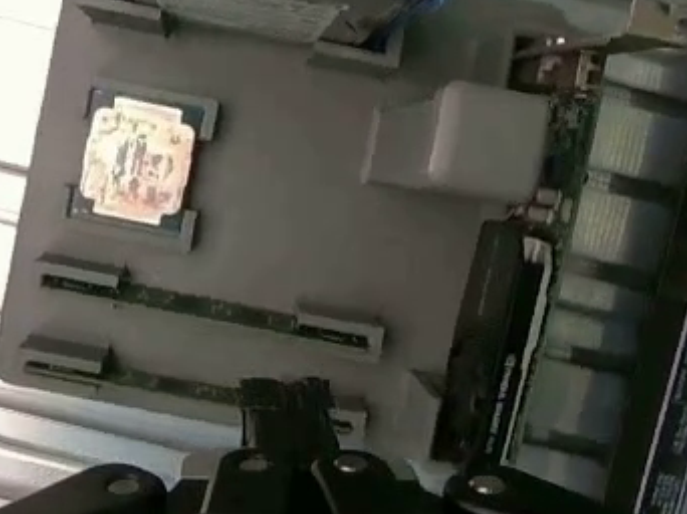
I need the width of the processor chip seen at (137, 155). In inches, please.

About 1.7 inches, judging by the image.

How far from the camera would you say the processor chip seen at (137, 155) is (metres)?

It's roughly 0.325 metres from the lens.

